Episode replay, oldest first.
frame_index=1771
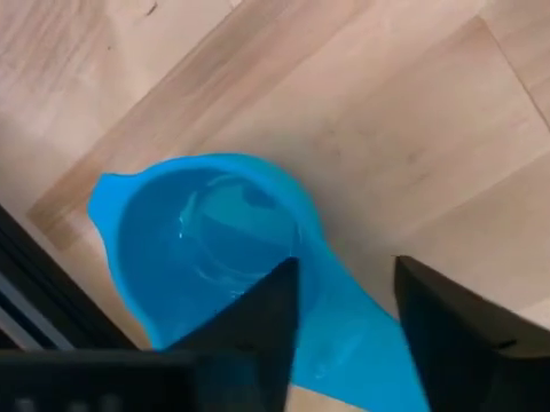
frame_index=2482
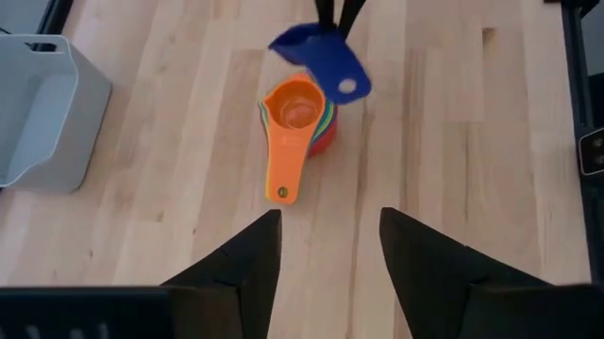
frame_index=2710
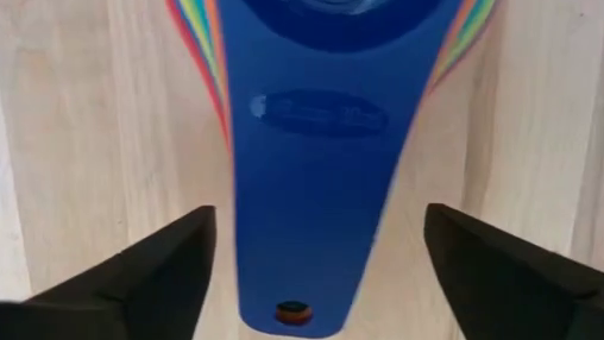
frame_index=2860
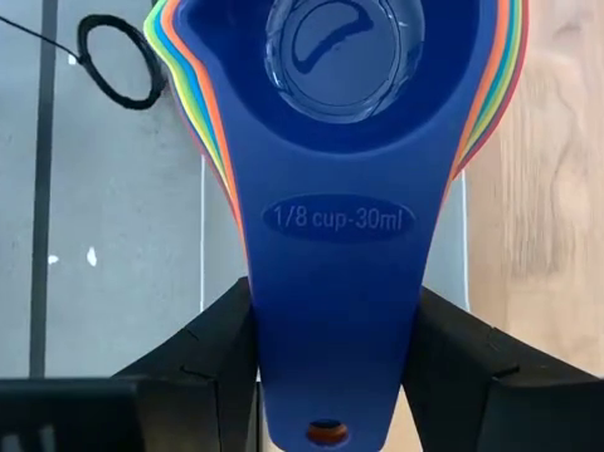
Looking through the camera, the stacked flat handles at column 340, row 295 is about 82 millimetres away.
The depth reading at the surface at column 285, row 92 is 74 millimetres.
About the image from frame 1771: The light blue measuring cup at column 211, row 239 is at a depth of 136 millimetres.
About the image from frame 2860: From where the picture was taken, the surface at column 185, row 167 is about 1321 millimetres away.
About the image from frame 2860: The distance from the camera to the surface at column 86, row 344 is 1384 millimetres.
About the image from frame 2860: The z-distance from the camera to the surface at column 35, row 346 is 1440 millimetres.
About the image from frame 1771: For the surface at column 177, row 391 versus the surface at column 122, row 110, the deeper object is the surface at column 122, row 110.
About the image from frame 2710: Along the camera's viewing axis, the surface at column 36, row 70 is 146 millimetres out.
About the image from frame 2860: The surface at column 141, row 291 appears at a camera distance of 1342 millimetres.
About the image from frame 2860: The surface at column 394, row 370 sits 91 millimetres from the camera.
